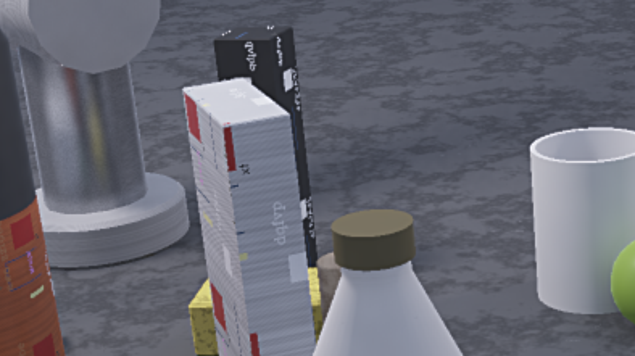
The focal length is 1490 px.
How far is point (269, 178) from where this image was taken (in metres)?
0.745

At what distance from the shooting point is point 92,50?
1047 mm

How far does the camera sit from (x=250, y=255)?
752mm

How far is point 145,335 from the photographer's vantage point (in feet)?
3.122

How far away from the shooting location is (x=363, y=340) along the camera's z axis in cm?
53.2

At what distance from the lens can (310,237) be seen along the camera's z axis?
1.025 meters
